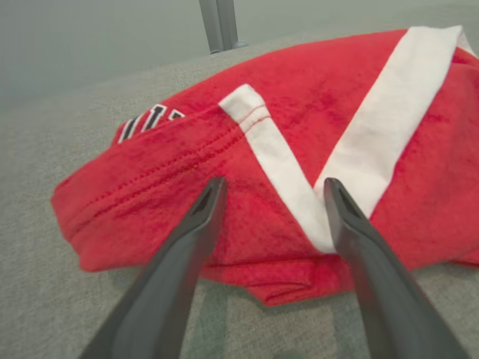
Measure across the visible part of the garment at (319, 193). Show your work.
True size ≈ 11.9 cm
Endpoints: (295, 46), (336, 293)
Size in the image = √((336 − 295)² + (293 − 46)²) = 250 px
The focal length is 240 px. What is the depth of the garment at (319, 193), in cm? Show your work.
Distance = focal length × true size / size in the image = 240 × 11.9 / 250 = 11.4 cm
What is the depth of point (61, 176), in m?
0.16
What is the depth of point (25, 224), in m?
0.14
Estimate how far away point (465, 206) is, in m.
0.10
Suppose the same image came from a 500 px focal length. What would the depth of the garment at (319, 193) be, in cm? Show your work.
Distance = focal length × true size / size in the image = 500 × 11.9 / 250 = 23.8 cm
